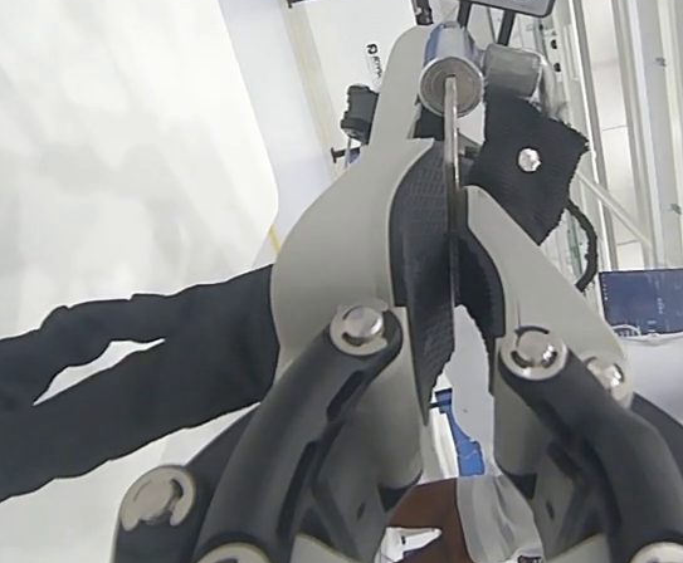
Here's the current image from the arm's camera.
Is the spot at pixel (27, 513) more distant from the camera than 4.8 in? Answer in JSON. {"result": true}
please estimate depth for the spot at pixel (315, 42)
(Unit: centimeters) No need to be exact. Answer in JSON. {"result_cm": 456}
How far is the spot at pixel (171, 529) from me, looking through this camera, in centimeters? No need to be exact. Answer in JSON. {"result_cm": 8}
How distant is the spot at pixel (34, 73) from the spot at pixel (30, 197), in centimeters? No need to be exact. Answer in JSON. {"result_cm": 7}
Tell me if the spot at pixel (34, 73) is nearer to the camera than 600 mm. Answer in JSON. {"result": true}
